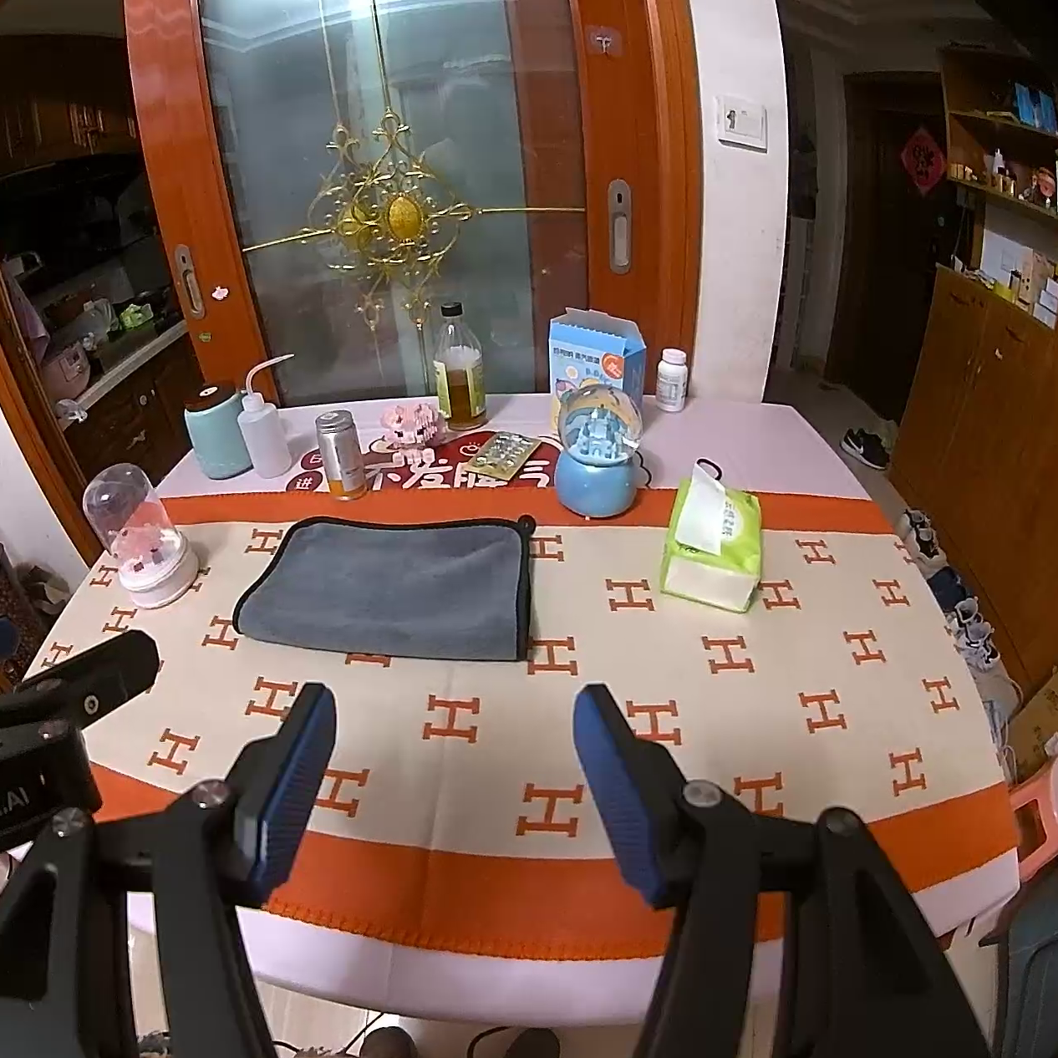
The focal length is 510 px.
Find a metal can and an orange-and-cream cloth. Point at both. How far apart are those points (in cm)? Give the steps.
Metal can: pixel (338, 439), depth ≈ 61.8 cm
Orange-and-cream cloth: pixel (454, 839), depth ≈ 34.4 cm
Difference across the image ≈ 39.0 cm
Depth difference = 61.8 − 34.4 = 27.4 cm
Total distance = √(difference across the image² + depth difference²) = √(39.0² + 27.4²) = 47.7 cm
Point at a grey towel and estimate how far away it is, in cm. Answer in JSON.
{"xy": [343, 586], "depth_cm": 53.9}
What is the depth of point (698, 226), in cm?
62.5
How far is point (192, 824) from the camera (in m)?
0.07
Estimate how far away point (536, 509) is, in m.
0.62
